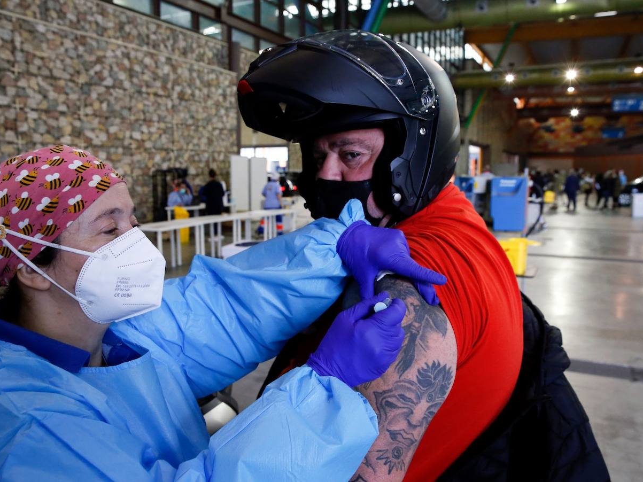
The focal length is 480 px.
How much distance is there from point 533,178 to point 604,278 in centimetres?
1083

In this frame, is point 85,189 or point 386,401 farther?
point 85,189

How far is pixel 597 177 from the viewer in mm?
21187

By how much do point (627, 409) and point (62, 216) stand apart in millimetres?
3292

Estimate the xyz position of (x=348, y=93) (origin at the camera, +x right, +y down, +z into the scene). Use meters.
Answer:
(0.06, -0.35, 1.12)

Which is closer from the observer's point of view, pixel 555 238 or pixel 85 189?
pixel 85 189

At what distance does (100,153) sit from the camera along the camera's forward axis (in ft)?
31.9

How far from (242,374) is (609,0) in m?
15.0

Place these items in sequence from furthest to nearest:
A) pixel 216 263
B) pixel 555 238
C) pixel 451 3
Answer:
pixel 451 3, pixel 555 238, pixel 216 263

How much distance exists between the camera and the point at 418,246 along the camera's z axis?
1011 mm

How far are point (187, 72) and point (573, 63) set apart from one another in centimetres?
1394

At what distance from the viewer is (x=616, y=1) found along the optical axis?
12327 millimetres

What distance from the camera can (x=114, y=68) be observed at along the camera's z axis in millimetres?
9850

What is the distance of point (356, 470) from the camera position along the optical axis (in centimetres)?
79

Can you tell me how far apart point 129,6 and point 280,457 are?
1176 centimetres

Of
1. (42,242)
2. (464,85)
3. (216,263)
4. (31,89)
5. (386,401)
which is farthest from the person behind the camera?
(464,85)

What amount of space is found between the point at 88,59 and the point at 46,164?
32.3 feet

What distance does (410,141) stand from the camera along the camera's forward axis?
1.24m

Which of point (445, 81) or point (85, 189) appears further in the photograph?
point (445, 81)

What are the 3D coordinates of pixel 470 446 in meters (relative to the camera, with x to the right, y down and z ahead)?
(0.34, 0.47, 1.10)

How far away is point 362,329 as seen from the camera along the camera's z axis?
2.61ft

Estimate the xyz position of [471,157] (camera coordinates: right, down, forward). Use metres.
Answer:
(7.06, -3.95, 22.69)

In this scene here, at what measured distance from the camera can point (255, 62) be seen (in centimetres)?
132
